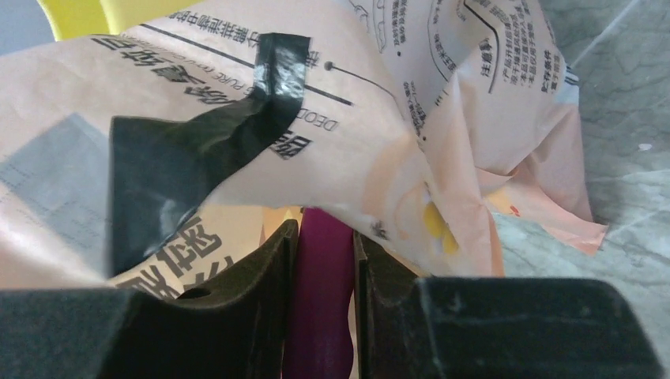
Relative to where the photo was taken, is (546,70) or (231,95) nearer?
(231,95)

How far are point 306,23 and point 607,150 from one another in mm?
157

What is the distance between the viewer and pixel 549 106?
0.14m

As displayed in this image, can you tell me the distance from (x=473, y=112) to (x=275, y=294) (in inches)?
3.72

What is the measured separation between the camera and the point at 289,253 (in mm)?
117

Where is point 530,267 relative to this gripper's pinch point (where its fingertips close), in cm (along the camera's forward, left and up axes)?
(6.5, -12.5, -3.1)

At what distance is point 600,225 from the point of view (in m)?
0.17

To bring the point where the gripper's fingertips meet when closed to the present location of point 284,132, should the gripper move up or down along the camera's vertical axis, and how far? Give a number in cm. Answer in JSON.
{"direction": "up", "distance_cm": 3.5}

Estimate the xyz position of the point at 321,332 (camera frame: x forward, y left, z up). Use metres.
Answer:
(0.101, 0.006, -0.043)

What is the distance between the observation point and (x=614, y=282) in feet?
0.60

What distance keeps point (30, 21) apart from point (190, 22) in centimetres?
61.5

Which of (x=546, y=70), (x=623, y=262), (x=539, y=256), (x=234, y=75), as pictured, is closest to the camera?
(x=234, y=75)

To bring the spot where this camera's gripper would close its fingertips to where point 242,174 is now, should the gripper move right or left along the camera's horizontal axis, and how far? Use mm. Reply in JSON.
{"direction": "left", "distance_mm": 20}

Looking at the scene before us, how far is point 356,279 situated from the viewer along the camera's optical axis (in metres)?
0.10

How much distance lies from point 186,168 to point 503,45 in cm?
11.6

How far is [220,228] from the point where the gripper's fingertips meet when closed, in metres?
0.05

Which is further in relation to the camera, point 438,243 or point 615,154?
point 615,154

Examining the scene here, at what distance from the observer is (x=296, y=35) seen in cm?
10.5

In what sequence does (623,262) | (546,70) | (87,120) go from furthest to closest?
(623,262) > (546,70) > (87,120)

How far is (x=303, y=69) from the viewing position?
0.336 ft

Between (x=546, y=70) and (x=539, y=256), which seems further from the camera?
(x=539, y=256)

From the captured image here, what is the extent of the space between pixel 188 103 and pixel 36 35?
2.096 ft

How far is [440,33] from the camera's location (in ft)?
0.42

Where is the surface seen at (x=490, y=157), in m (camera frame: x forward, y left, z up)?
(0.139, -0.061, 0.012)

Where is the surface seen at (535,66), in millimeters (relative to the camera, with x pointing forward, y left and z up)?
(130, -74, 46)

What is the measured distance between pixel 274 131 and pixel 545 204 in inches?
5.58

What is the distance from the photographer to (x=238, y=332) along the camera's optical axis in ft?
0.19
